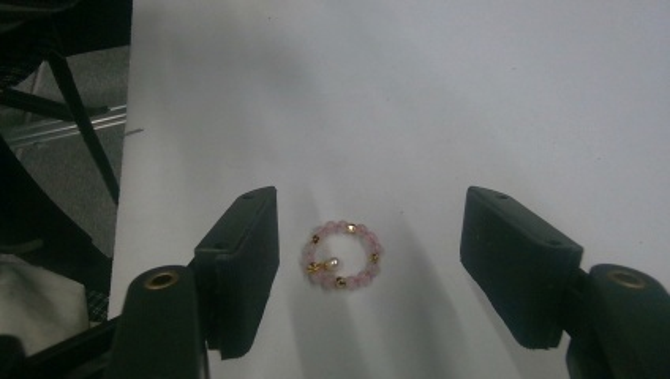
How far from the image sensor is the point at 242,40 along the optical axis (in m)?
0.195

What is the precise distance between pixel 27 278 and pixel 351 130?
192 mm

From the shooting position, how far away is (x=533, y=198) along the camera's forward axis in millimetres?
135

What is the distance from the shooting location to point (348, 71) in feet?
0.584

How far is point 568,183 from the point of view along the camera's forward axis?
13.8 centimetres

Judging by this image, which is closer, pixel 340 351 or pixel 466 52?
pixel 340 351

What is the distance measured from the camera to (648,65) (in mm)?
172

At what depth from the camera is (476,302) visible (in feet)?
0.380

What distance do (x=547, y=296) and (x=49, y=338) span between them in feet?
0.633

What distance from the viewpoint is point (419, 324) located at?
0.113 metres

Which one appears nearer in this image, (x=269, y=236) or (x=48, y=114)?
(x=269, y=236)

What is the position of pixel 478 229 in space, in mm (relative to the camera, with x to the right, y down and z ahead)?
(36, 10, 85)

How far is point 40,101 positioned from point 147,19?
3.804 feet

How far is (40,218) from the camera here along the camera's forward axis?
0.307 metres

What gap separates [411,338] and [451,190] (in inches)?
2.36

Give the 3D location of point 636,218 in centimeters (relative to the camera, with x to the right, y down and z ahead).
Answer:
(11.4, 1.1, 12.9)

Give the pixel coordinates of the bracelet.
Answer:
(342, 253)

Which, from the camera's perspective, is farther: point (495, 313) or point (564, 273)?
point (495, 313)
